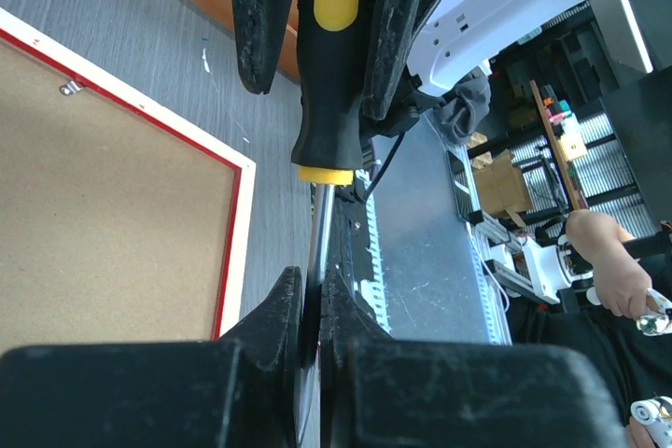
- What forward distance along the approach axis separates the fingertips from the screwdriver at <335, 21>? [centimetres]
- about 2.5 centimetres
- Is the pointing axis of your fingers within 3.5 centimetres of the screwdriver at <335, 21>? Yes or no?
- no
